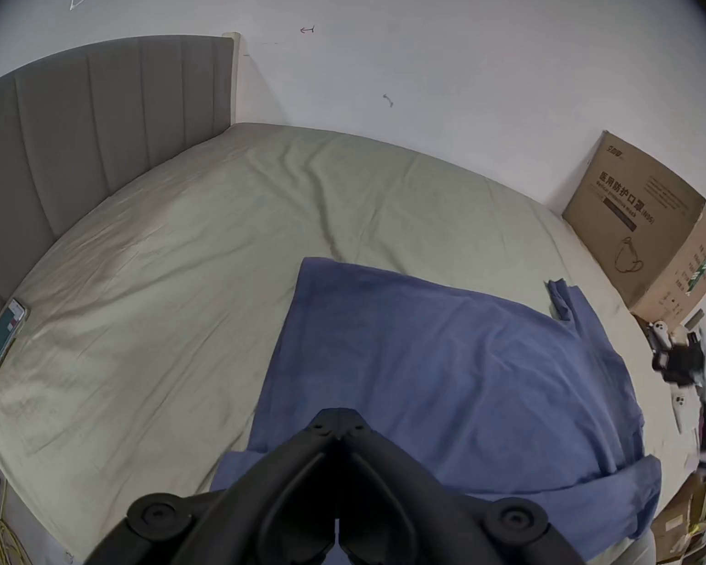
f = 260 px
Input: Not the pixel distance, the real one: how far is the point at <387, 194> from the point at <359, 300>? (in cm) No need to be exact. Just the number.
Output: 32
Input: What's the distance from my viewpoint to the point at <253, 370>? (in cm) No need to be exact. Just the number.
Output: 21
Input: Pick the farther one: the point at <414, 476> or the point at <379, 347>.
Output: point at <379, 347>
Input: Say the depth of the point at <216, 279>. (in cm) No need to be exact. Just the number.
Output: 28
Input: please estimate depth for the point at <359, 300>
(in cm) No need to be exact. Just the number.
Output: 29
